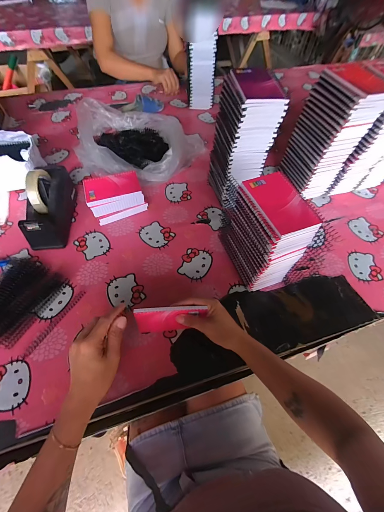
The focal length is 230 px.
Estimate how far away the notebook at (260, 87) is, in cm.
44.1
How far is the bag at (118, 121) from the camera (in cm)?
71.2
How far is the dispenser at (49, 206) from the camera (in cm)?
56.0
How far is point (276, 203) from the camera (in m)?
0.39
